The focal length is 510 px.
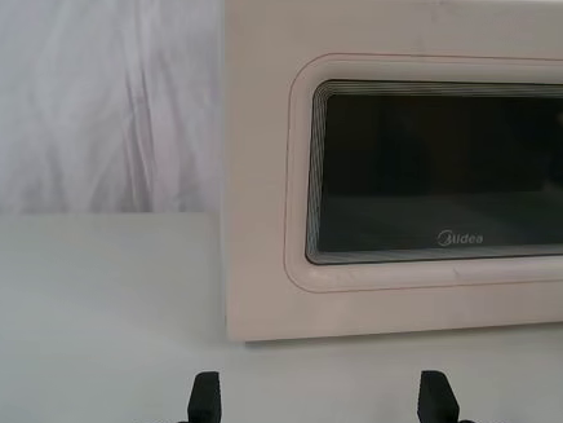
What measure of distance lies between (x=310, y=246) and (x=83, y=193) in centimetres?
44.1

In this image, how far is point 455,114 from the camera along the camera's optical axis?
0.322 metres

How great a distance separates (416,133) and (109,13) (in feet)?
1.451

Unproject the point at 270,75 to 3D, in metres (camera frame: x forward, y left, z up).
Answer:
(0.289, 0.006, 0.077)

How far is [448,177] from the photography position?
0.342m

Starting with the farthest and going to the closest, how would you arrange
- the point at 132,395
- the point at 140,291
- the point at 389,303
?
the point at 140,291, the point at 389,303, the point at 132,395

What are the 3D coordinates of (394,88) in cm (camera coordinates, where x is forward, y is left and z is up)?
(30.7, -6.8, 7.4)

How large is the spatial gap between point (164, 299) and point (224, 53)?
0.243m

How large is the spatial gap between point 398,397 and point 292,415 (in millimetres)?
72

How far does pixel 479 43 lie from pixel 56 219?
0.504m

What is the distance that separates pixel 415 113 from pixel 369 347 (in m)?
0.177

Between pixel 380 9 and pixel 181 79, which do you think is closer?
pixel 380 9

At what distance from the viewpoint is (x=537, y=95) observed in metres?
0.323

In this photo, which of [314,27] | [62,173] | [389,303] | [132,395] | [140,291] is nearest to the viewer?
[314,27]

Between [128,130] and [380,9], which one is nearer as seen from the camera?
[380,9]

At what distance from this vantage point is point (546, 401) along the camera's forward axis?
1.092ft

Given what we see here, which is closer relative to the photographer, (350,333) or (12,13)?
(350,333)

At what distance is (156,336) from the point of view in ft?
1.305

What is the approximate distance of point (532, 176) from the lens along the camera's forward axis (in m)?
0.351

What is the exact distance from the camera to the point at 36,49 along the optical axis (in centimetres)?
61.2

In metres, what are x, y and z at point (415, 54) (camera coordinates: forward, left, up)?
(0.297, -0.078, 0.091)

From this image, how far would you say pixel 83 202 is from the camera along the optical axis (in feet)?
2.246

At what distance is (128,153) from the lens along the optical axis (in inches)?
26.27
